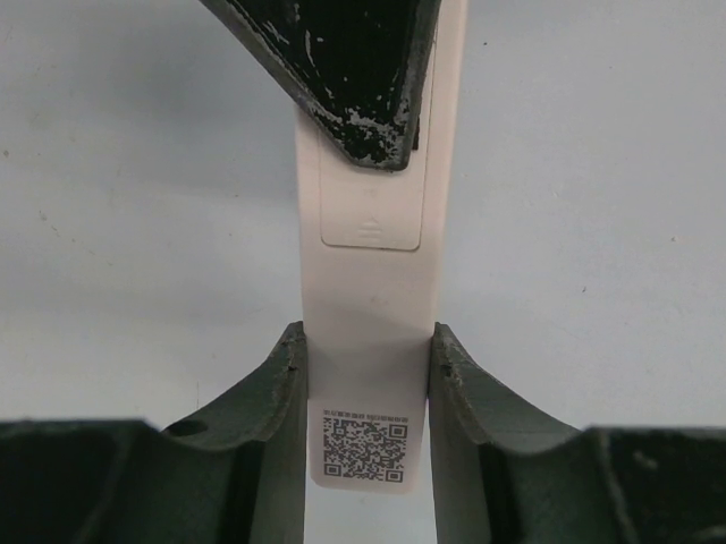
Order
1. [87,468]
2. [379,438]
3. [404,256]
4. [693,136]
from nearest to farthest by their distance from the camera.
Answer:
[87,468], [404,256], [379,438], [693,136]

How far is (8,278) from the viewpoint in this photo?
346mm

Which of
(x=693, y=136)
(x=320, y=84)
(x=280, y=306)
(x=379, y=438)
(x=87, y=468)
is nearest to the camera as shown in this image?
(x=87, y=468)

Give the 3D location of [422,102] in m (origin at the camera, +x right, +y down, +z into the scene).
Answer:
(0.012, -0.035, 0.099)

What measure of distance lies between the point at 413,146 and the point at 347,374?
6.5 cm

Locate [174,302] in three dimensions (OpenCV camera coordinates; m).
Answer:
(-0.117, 0.019, 0.309)

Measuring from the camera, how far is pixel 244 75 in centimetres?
26.5

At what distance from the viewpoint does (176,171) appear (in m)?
0.289

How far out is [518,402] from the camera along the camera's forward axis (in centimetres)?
8.6

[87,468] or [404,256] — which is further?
[404,256]

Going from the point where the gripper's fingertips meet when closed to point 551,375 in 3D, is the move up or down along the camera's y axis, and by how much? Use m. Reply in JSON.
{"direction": "down", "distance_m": 0.035}

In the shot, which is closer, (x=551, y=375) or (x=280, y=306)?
(x=551, y=375)

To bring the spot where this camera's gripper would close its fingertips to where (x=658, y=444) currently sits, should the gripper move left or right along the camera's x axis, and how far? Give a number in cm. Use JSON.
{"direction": "right", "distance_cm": 1.6}

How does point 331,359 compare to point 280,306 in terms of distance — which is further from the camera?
point 280,306

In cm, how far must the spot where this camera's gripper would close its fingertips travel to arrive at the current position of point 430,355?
2.3

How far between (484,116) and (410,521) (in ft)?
0.775

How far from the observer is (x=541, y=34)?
0.220 m

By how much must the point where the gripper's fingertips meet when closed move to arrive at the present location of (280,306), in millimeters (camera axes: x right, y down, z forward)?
(-52, 1, 138)

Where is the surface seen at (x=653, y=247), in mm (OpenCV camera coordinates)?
(137, -12, 223)

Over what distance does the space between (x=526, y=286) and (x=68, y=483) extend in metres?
0.235

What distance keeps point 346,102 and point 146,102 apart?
0.786ft

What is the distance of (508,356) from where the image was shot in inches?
10.01

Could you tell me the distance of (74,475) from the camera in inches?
1.35

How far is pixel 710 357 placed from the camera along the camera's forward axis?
0.225 metres

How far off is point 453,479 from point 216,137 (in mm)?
237

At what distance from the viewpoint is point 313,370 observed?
11.7 cm
